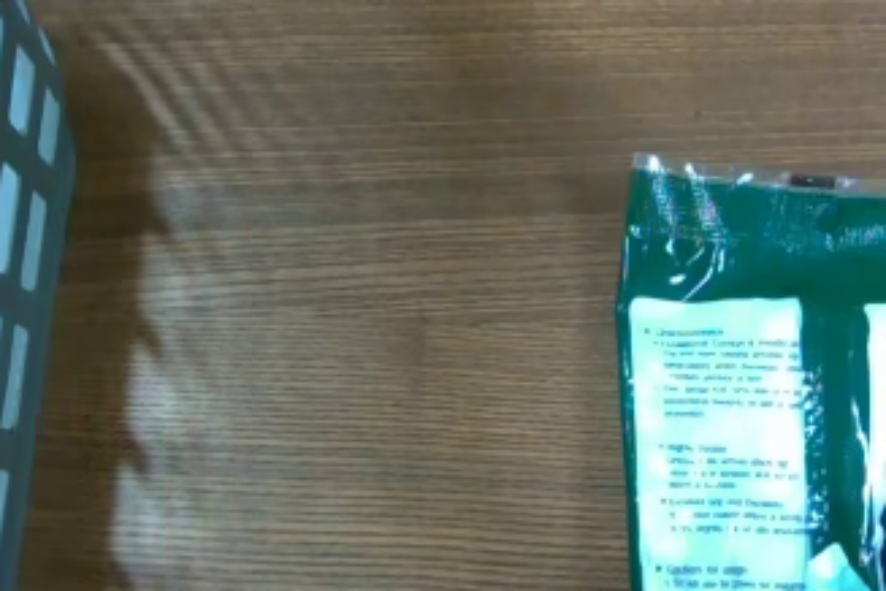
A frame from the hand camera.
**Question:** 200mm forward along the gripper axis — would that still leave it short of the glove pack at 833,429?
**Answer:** no

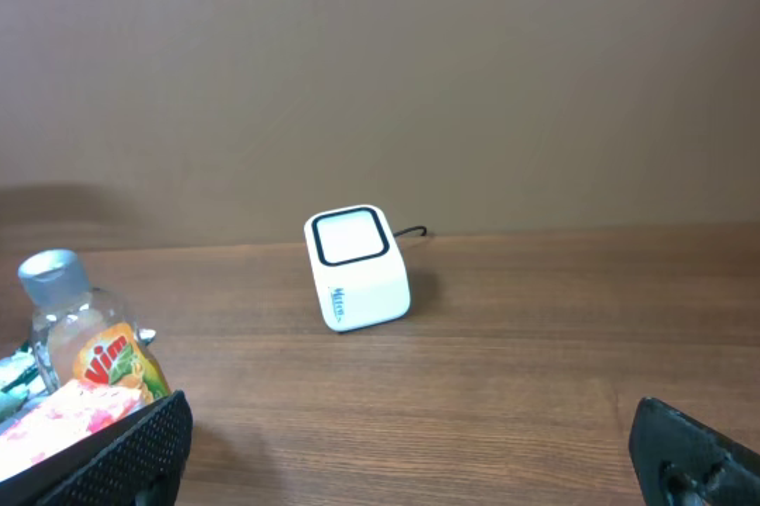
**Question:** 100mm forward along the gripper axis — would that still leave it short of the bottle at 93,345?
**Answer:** yes

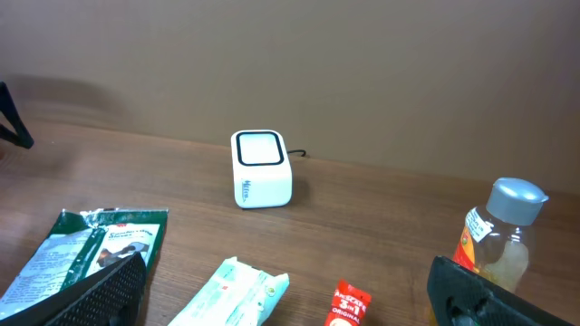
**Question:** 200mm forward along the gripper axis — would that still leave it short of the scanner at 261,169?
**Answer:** yes

